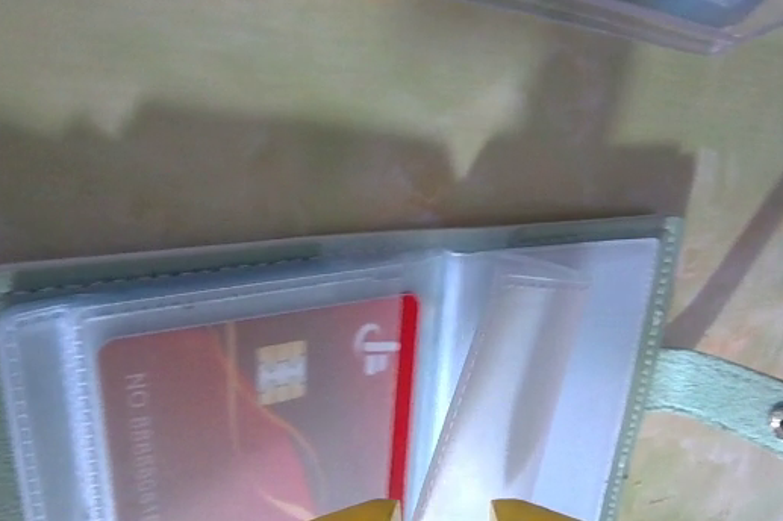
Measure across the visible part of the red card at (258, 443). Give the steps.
Real span ≈ 5.0 cm
Opposite edges: (109, 466), (392, 423)
Apparent span = √((392 - 109)² + (466 - 423)²) = 286 px
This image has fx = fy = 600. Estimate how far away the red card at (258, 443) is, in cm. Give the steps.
Distance = focal length × real span / apparent span = 600 × 5.0 / 286 = 10.5 cm
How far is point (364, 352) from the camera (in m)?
0.11
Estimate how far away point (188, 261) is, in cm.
9.6
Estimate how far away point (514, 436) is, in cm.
14.3
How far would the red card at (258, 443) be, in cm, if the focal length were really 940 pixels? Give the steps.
Distance = focal length × real span / apparent span = 940 × 5.0 / 286 = 16.4 cm
